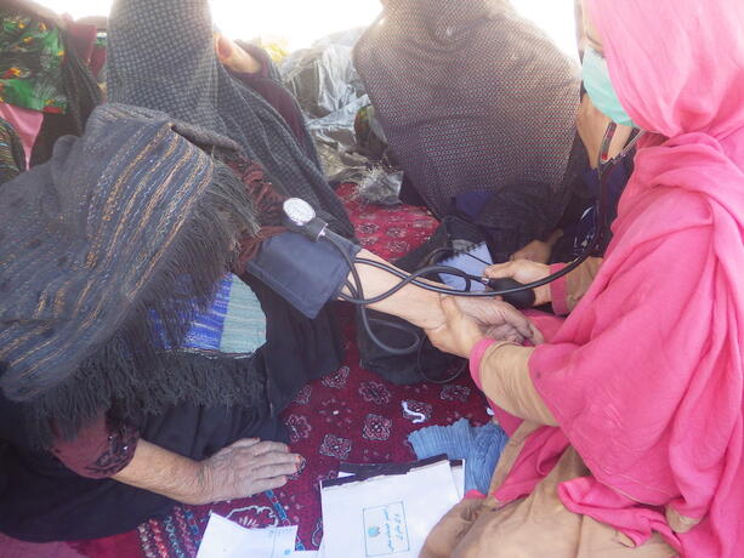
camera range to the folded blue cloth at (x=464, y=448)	138.1 centimeters
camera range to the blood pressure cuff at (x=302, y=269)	116.7 centimeters
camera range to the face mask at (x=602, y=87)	106.8 centimeters
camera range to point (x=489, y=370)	112.8 centimeters
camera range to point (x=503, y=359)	111.3 centimeters
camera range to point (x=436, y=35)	165.4 centimeters
